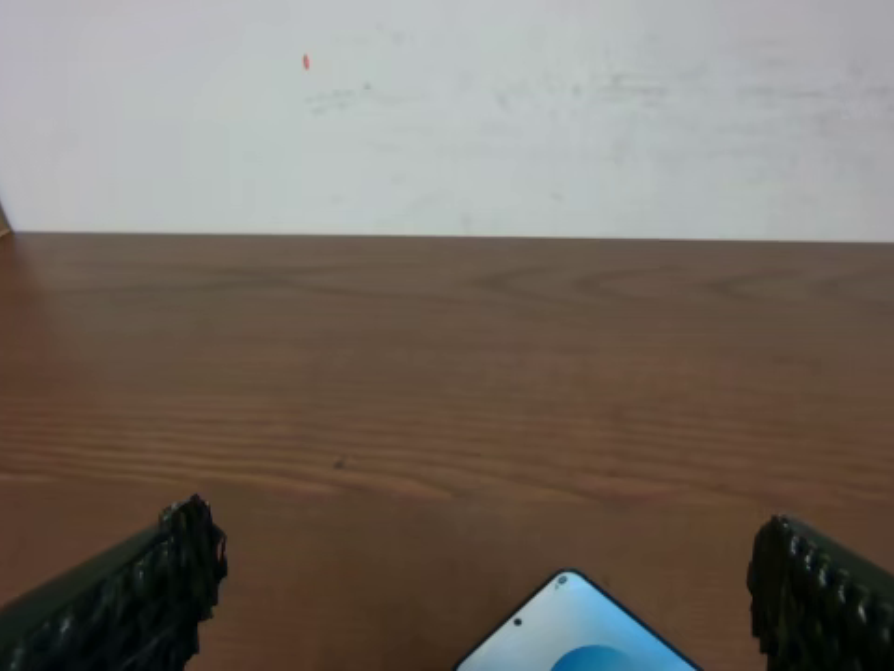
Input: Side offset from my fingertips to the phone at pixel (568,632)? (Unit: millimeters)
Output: 35 mm right
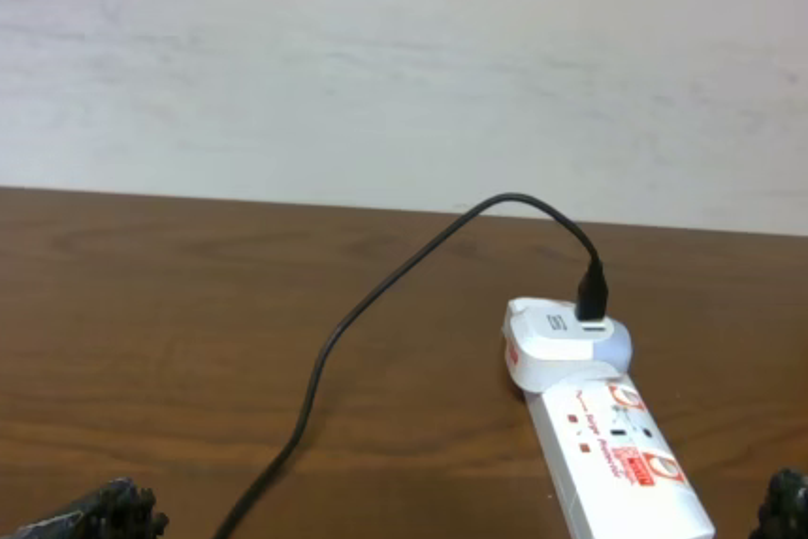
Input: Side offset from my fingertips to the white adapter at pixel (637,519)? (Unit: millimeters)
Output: 89 mm right
